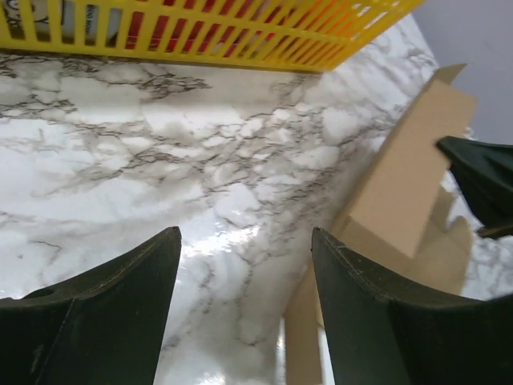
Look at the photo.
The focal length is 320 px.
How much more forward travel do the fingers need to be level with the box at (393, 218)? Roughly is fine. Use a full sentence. The forward distance from the fingertips along the approach axis to the box at (393, 218) is 4 centimeters.
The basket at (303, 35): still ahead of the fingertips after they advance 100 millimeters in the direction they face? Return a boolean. true
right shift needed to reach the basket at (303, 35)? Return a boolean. true
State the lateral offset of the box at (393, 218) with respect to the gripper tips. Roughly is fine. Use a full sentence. In the left-right direction, the box at (393, 218) is displaced from the claw by 10 centimeters right.
